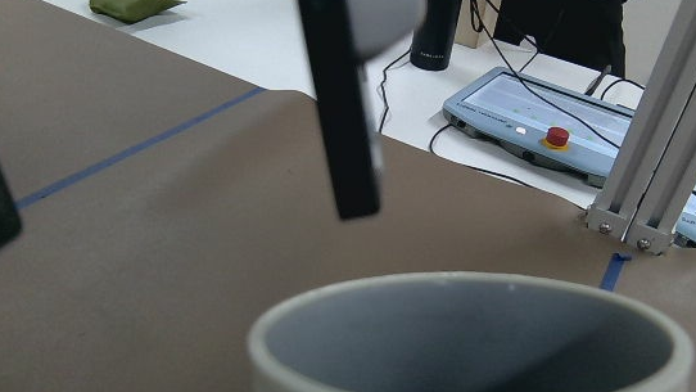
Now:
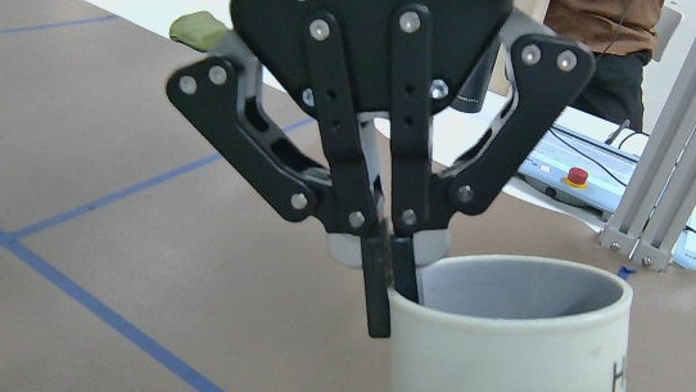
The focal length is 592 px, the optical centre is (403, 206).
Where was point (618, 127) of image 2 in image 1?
[599, 75]
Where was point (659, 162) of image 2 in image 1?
[654, 127]
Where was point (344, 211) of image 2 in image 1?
moved
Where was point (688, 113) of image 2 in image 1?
[688, 65]
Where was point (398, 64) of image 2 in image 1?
moved
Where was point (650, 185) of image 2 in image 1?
[644, 155]
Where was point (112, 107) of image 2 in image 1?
out of view
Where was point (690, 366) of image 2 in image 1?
out of view
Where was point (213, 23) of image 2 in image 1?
out of view
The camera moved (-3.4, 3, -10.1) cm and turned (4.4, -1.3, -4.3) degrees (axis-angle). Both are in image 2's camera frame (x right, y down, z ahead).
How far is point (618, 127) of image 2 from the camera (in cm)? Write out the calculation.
Match in image 1: (599, 75)
Lens distortion: small
Without the rotation = (599, 75) rotated by (-4.4, 1.3, 4.3) degrees = (619, 136)
Shift in y = 136 - 127 = 9 px, too small to triangulate
Depth by eye ≈ 121.0 cm
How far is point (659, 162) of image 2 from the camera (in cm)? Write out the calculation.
Match in image 1: (654, 127)
Lens distortion: small
Without the rotation = (654, 127) rotated by (-4.4, 1.3, 4.3) degrees = (672, 192)
Shift in y = 192 - 162 = 30 px
Pixels from centre = 192 - 206 = -14 px
Depth = (focal length * move down - pixels from centre * move ahead) / shift = (592 * 3 - (-14) * (-10.1)) / 30 = (1776 - 141.4) / 30 = 1634.6 / 30 = 54.5 cm
